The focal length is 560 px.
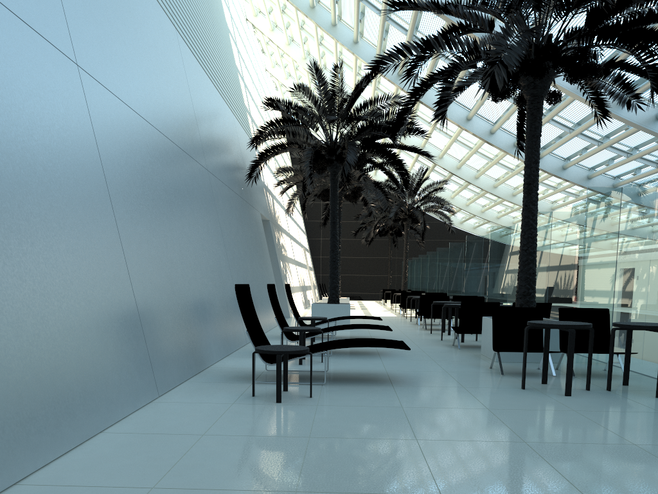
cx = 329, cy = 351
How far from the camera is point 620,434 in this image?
452 centimetres

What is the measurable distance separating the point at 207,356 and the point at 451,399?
360 centimetres

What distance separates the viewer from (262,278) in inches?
565

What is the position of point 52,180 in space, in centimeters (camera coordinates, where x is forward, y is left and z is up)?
(440, 217, 134)

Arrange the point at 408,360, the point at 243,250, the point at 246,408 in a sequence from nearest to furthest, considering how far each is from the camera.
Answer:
1. the point at 246,408
2. the point at 408,360
3. the point at 243,250

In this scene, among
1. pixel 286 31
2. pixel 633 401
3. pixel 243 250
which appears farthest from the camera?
pixel 286 31

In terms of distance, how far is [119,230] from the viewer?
218 inches

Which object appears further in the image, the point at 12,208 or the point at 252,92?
the point at 252,92

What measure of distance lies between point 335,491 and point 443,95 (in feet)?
21.1

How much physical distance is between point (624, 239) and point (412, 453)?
614cm

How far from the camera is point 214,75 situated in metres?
13.3

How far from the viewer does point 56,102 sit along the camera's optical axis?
4.74 metres

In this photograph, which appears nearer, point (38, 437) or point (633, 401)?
point (38, 437)

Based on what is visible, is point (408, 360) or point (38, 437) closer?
point (38, 437)

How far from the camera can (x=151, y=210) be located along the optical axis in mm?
6645

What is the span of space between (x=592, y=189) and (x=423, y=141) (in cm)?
1823

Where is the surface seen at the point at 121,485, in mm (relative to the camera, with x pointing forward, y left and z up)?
(3235, 1200, -776)

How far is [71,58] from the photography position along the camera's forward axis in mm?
5220

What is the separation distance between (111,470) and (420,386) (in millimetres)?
3868

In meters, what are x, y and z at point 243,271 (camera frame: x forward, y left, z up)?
(11.84, 1.81, 1.69)

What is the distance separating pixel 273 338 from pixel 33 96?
25.8 feet

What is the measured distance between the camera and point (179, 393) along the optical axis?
19.3ft

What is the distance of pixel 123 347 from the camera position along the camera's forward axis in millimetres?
5078
